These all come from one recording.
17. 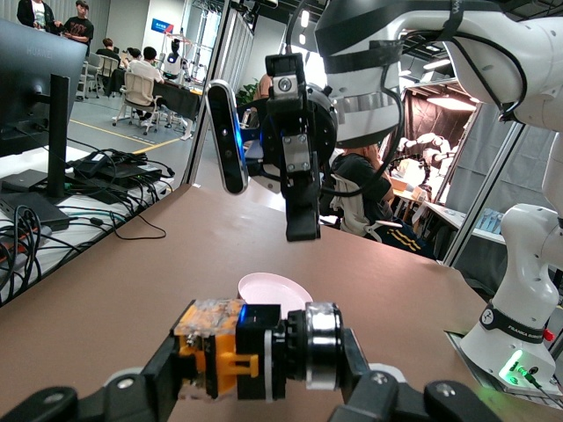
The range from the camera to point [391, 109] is 0.367 meters.
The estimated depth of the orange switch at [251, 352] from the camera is 0.128 meters.
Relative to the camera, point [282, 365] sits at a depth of 0.129 meters.
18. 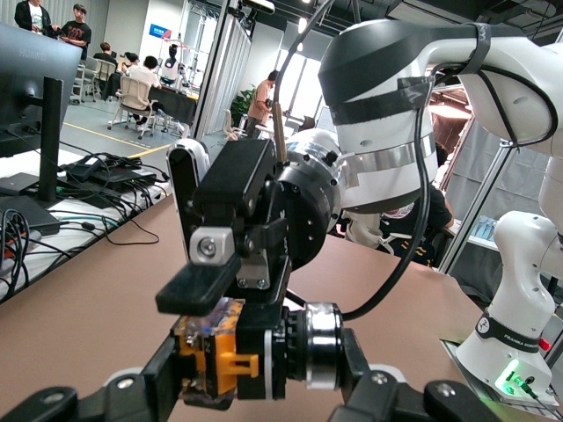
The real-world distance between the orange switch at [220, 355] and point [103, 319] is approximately 0.597 meters.
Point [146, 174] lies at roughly 1.383 meters from the camera.
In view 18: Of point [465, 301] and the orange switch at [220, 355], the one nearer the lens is the orange switch at [220, 355].
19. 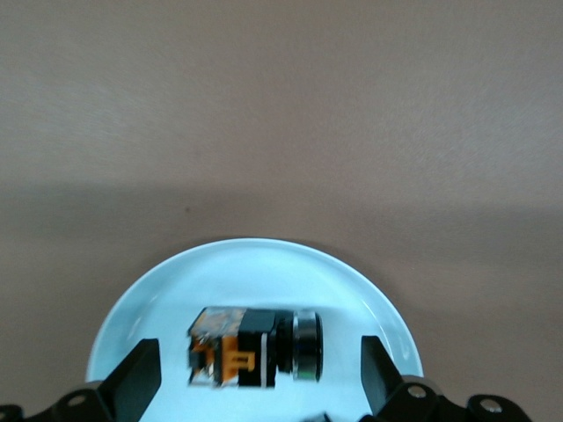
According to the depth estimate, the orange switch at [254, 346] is 0.165 meters from the camera.
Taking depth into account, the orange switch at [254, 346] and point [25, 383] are 0.158 meters apart.
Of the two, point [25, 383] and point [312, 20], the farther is point [25, 383].
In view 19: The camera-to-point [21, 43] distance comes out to 0.184 meters.
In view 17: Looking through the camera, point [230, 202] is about 1.460 meters away.
